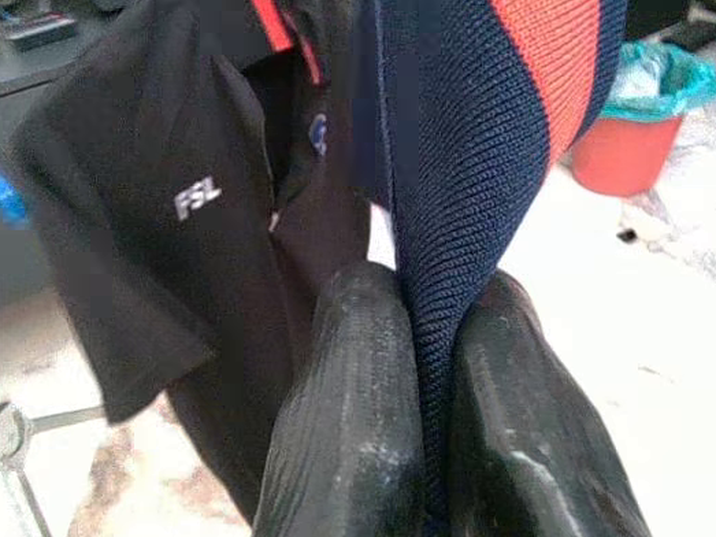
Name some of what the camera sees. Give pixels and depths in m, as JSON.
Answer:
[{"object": "navy garment", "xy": [483, 100], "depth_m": 0.067}]

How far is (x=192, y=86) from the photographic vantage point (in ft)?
1.16

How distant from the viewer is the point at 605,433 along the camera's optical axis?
6.0cm

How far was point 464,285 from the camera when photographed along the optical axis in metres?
0.07

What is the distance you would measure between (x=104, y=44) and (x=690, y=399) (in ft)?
2.97

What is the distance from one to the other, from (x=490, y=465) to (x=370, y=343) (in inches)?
0.74

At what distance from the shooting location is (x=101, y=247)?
1.112 feet

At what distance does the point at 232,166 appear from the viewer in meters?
0.39

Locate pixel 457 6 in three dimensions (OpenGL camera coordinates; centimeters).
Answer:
(1.2, 3.3, -6.7)

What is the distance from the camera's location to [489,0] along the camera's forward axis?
0.211 ft

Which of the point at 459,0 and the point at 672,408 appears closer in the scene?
the point at 459,0

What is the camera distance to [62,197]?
12.48 inches

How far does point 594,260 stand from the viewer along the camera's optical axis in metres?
1.06

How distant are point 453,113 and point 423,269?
0.02 m

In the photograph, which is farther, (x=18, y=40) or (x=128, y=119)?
(x=18, y=40)

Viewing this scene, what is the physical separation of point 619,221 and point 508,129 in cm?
118.9

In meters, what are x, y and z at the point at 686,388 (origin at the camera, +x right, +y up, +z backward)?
(0.518, -0.189, -0.853)

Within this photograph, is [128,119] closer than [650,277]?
Yes
